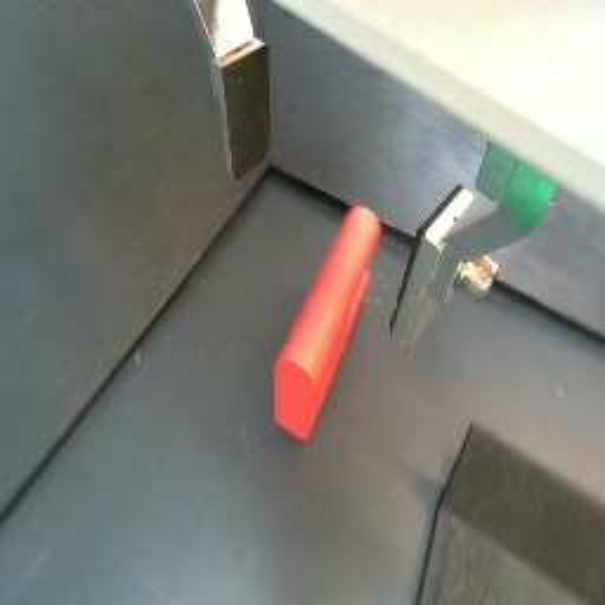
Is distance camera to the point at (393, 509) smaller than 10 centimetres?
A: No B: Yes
A
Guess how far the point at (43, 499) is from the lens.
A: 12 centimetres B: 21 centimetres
B
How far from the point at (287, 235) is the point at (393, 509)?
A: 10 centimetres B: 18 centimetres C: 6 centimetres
B
